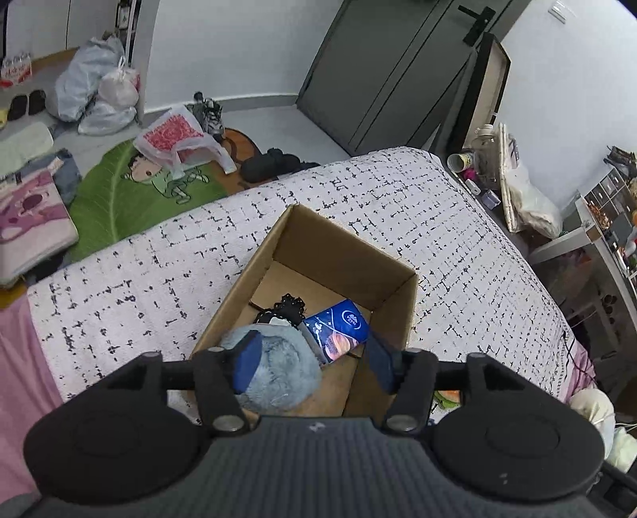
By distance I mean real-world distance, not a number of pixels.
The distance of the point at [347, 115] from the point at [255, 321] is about 1.426 m.
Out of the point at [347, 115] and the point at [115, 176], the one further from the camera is the point at [347, 115].
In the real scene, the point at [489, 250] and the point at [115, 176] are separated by 1.179 m, point to point.
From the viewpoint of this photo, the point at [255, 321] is 0.302 m away.
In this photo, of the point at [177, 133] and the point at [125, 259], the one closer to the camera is the point at [125, 259].
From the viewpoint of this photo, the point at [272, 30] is 1.044 m away.
